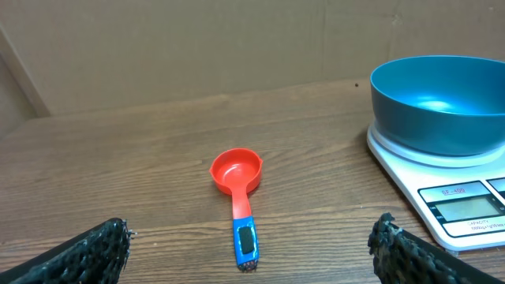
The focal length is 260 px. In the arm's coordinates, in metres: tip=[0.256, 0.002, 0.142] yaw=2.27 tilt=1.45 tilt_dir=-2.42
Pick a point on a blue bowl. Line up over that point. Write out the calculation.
Blue bowl: at (439, 91)
Going straight down, the gripper lands: below the picture
Offset right in the picture ≈ 0.252 m
Offset up in the picture ≈ 0.279 m
Picture right, in the arm's axes = (cos(yaw), sin(yaw)) = (cos(2.27), sin(2.27)) = (-0.644, 0.765)
Picture up, in the arm's axes = (-sin(yaw), cos(yaw)) = (-0.765, -0.644)
Move = offset right × picture right + offset up × picture up = 0.252 × (-0.644, 0.765) + 0.279 × (-0.765, -0.644) = (-0.376, 0.013) m
Target = tip + move = (0.256, 0.002) + (-0.376, 0.013) = (-0.120, 0.015) m
Distance to move = √((-0.376)² + 0.013²) = 0.376 m
Lined up before moving (within 0.02 m)? 0.376 ≥ 0.02, so no
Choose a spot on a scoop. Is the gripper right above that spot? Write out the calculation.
Scoop: at (235, 168)
Going straight down, the gripper lands: below the picture
Offset right in the picture ≈ -0.039 m
Offset up in the picture ≈ 0.205 m
Picture right, in the arm's axes = (cos(yaw), sin(yaw)) = (cos(2.27), sin(2.27)) = (-0.644, 0.765)
Picture up, in the arm's axes = (-sin(yaw), cos(yaw)) = (-0.765, -0.644)
Move = offset right × picture right + offset up × picture up = -0.039 × (-0.644, 0.765) + 0.205 × (-0.765, -0.644) = (-0.132, -0.162) m
Target = tip + move = (0.256, 0.002) + (-0.132, -0.162) = (0.124, -0.160) m
Distance to move = √((-0.132)² + (-0.162)²) = 0.209 m
Lined up (within 0.02 m)? 0.209 ≥ 0.02, so no
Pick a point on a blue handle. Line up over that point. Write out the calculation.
Blue handle: at (245, 227)
Going straight down, the gripper lands: below the picture
Offset right in the picture ≈ -0.023 m
Offset up in the picture ≈ 0.108 m
Picture right, in the arm's axes = (cos(yaw), sin(yaw)) = (cos(2.27), sin(2.27)) = (-0.644, 0.765)
Picture up, in the arm's axes = (-sin(yaw), cos(yaw)) = (-0.765, -0.644)
Move = offset right × picture right + offset up × picture up = -0.023 × (-0.644, 0.765) + 0.108 × (-0.765, -0.644) = (-0.068, -0.087) m
Target = tip + move = (0.256, 0.002) + (-0.068, -0.087) = (0.188, -0.085) m
Distance to move = √((-0.068)² + (-0.087)²) = 0.110 m
Lined up before moving (within 0.02 m)? 0.110 ≥ 0.02, so no
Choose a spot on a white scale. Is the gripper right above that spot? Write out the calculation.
White scale: at (451, 186)
Going straight down, the gripper lands: below the picture
Offset right in the picture ≈ 0.194 m
Offset up in the picture ≈ 0.137 m
Picture right, in the arm's axes = (cos(yaw), sin(yaw)) = (cos(2.27), sin(2.27)) = (-0.644, 0.765)
Picture up, in the arm's axes = (-sin(yaw), cos(yaw)) = (-0.765, -0.644)
Move = offset right × picture right + offset up × picture up = 0.194 × (-0.644, 0.765) + 0.137 × (-0.765, -0.644) = (-0.230, 0.060) m
Target = tip + move = (0.256, 0.002) + (-0.230, 0.060) = (0.026, 0.062) m
Distance to move = √((-0.230)² + 0.060²) = 0.238 m
Lined up (within 0.02 m)? 0.238 ≥ 0.02, so no
